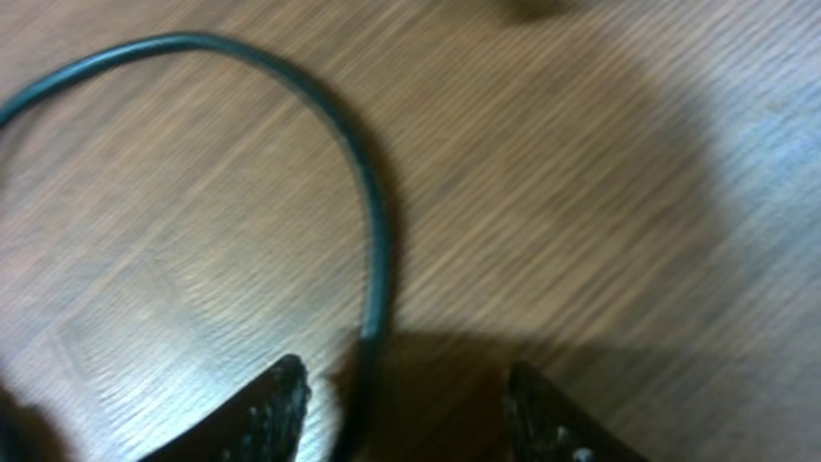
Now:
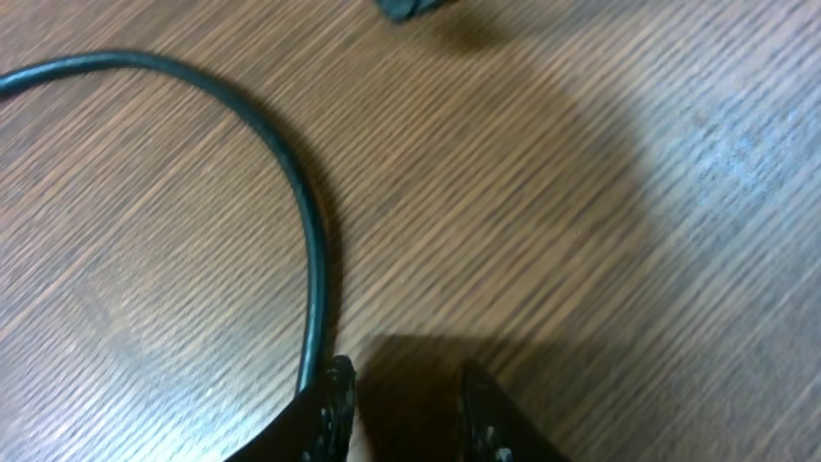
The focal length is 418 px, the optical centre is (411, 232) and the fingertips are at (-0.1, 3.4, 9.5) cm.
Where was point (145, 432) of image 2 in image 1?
[212, 397]
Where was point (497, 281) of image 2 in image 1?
[556, 266]
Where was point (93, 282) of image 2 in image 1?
[165, 255]
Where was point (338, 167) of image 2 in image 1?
[397, 149]
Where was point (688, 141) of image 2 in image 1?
[763, 128]
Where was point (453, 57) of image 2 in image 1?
[515, 39]
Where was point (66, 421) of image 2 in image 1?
[142, 382]
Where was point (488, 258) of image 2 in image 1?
[547, 242]
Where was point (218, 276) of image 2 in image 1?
[281, 252]
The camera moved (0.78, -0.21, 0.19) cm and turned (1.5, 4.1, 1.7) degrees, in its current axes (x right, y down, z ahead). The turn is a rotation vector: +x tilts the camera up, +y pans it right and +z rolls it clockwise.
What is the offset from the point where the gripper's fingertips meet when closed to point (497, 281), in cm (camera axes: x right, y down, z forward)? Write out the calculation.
Match in image 1: (556, 266)
Lens distortion: small
With the camera's turn undone = (556, 266) rotated by (-1.5, -4.1, -1.7) degrees = (525, 272)
Shift in x = 525 - 497 = 28 px
Pixels from centre = 525 - 411 = 114 px
Depth = (focal length · move right - pixels from centre · move ahead) / shift = (418 · 0.78 - 114 · 0.19) / 28 = (326.04 - 21.66) / 28 = 304.38 / 28 = 10.9 cm
Right of the camera = (x - centre x) · depth / focal length = (497 - 411) · 10.9 / 418 = 2.2 cm
Down from the camera = (y - centre y) · depth / focal length = (281 - 232) · 10.9 / 418 = 1.3 cm
From the fingertips = (right, down, depth) - fingertips = (2.2, 1.3, 10.9) - (-0.1, 3.4, 9.5) = (2.3, -2.1, 1.4) cm
Between the fingers? no
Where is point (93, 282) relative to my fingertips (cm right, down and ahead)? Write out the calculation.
Match in image 1: (165, 255)
Lens distortion: small, but the parallax is too slight for a reliable depth
Estimated depth ≈ 11.7 cm
Right of the camera = (x - centre x) · depth / focal length = (93 - 411) · 11.7 / 418 = -8.9 cm
Down from the camera = (y - centre y) · depth / focal length = (282 - 232) · 11.7 / 418 = 1.4 cm
From the fingertips = (right, down, depth) - fingertips = (-8.9, 1.4, 11.7) - (-0.1, 3.4, 9.5) = (-8.8, -2.0, 2.2) cm
Between the fingers? no
